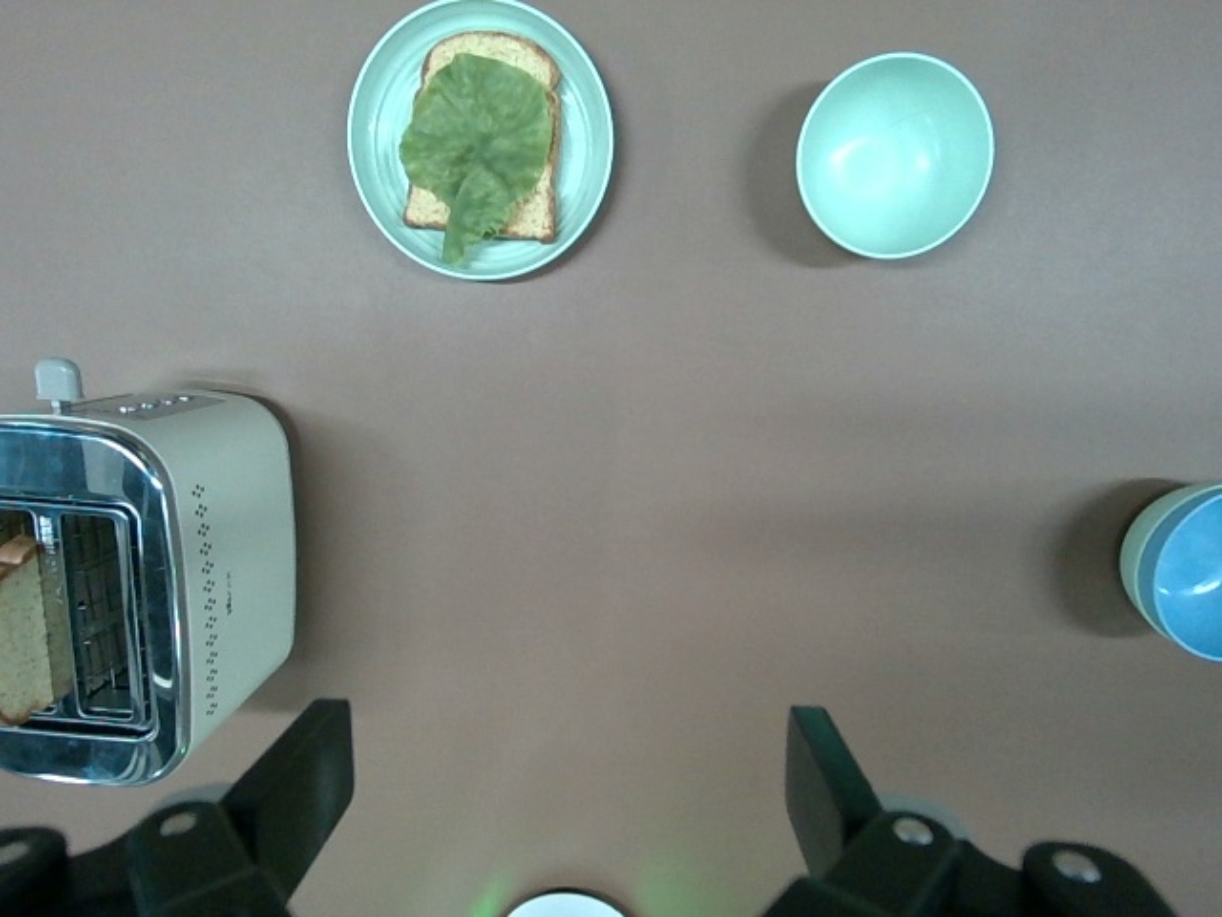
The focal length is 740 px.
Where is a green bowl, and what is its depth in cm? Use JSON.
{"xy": [898, 157], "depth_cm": 54.8}
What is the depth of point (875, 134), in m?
0.546
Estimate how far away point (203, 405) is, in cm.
54.5
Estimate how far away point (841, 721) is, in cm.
65.6
